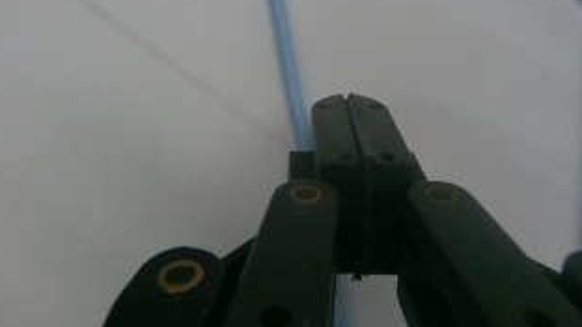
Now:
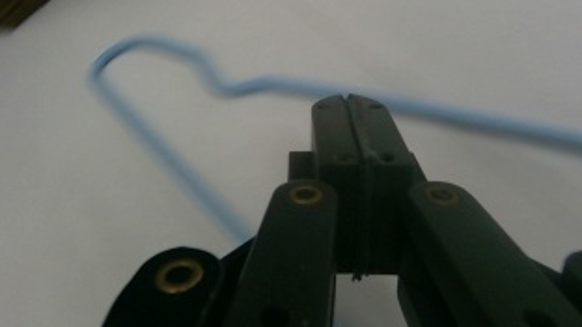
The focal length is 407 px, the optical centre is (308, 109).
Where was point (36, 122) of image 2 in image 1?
out of view
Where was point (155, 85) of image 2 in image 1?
out of view
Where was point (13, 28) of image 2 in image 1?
out of view
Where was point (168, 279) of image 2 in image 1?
on the gripper
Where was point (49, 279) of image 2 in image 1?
out of view
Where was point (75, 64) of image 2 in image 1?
out of view
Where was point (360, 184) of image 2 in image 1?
on the gripper
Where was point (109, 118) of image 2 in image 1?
out of view
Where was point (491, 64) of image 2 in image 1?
out of view
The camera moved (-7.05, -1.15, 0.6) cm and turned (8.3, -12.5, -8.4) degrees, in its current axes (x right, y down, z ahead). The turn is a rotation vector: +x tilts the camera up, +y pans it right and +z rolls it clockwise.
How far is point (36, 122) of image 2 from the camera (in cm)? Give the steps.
Match in image 1: out of view, so can't triangulate
Depth ≈ 18.8 cm
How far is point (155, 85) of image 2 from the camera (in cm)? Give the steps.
Match in image 1: out of view, so can't triangulate
Depth ≈ 18.0 cm
